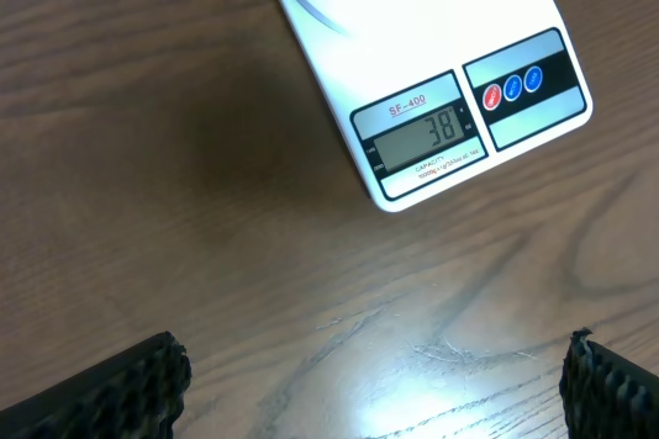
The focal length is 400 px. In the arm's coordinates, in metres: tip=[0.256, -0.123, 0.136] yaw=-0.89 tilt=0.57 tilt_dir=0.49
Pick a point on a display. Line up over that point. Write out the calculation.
Display: at (433, 130)
Going straight down, the gripper lands at: (347, 303)
Gap right in the picture ≈ 0.047 m
Gap up in the picture ≈ 0.101 m
Picture right, in the arm's axes = (cos(yaw), sin(yaw)) = (cos(-0.89), sin(-0.89)) = (0.629, -0.777)
Picture up, in the arm's axes = (-sin(yaw), cos(yaw)) = (0.777, 0.629)
Move = gap right × picture right + gap up × picture up = 0.047 × (0.629, -0.777) + 0.101 × (0.777, 0.629) = (0.108, 0.027) m
New position = tip + move = (0.256, -0.123) + (0.108, 0.027) = (0.364, -0.096) m
Length of the move = √(0.108² + 0.027²) = 0.111 m
Lined up before moving (within 0.02 m)? 0.111 ≥ 0.02, so no
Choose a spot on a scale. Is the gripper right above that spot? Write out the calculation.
Scale: at (451, 75)
Going straight down, the gripper lands at: (347, 303)
Gap right in the picture ≈ 0.057 m
Gap up in the picture ≈ 0.133 m
Picture right, in the arm's axes = (cos(yaw), sin(yaw)) = (cos(-0.89), sin(-0.89)) = (0.629, -0.777)
Picture up, in the arm's axes = (-sin(yaw), cos(yaw)) = (0.777, 0.629)
Move = gap right × picture right + gap up × picture up = 0.057 × (0.629, -0.777) + 0.133 × (0.777, 0.629) = (0.139, 0.039) m
New position = tip + move = (0.256, -0.123) + (0.139, 0.039) = (0.395, -0.084) m
Length of the move = √(0.139² + 0.039²) = 0.144 m
Lined up (within 0.02 m)? 0.144 ≥ 0.02, so no
